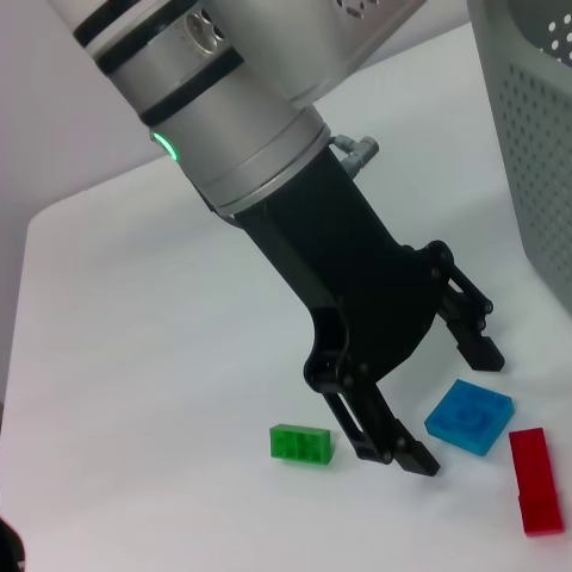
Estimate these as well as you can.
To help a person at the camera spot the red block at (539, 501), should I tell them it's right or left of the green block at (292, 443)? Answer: Right.
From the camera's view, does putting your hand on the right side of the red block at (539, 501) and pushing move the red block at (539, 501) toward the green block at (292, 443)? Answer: Yes.
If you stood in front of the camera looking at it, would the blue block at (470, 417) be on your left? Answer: Yes.
